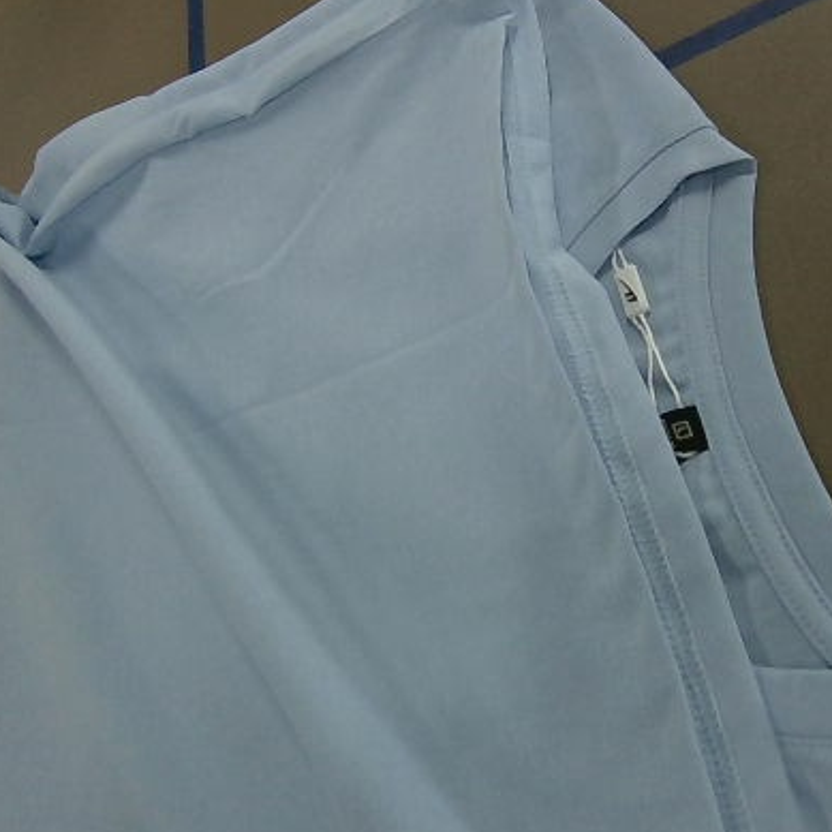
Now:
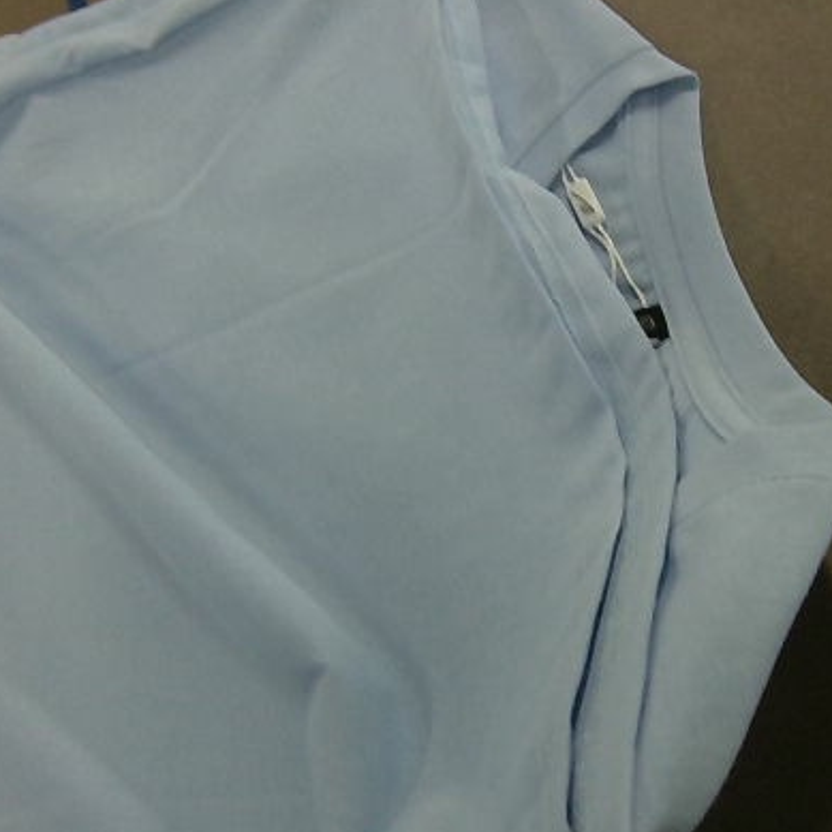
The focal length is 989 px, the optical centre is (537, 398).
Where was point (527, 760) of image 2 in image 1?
out of view
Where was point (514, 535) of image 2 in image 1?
[536, 695]
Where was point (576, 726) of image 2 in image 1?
out of view
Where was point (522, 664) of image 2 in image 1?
out of view
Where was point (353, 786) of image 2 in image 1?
out of view
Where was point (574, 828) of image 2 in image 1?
out of view
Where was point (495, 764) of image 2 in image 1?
out of view
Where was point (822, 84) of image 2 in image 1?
out of view
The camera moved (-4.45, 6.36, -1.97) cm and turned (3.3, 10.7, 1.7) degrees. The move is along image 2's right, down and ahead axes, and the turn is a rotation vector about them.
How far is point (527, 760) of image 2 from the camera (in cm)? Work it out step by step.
Match in image 1: out of view, so can't triangulate
Estimated depth ≈ 26.4 cm
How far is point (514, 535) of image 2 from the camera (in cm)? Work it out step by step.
Match in image 1: (536, 695)
Lens distortion: small
With the camera's turn undone = (536, 695) rotated by (-3.3, -10.7, -1.7) degrees = (357, 767)
Shift in y = 767 - 535 = 232 px
Pixels from centre = 767 - 398 = 369 px
Depth = (focal length * move down - pixels from centre * move ahead) / shift = (989 * 6.36 - 369 * (-1.97)) / 232 = (6290.04 - (-726.93)) / 232 = 7016.97 / 232 = 30.2 cm
